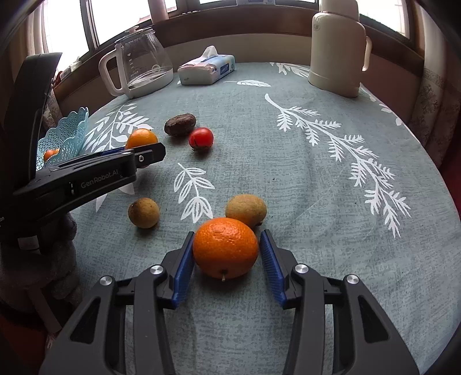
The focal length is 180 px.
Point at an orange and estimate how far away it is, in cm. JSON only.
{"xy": [224, 246], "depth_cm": 9.0}
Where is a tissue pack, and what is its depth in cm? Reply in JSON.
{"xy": [205, 69], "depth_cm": 31.4}
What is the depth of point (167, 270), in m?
0.08
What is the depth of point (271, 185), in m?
0.15
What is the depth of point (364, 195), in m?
0.13
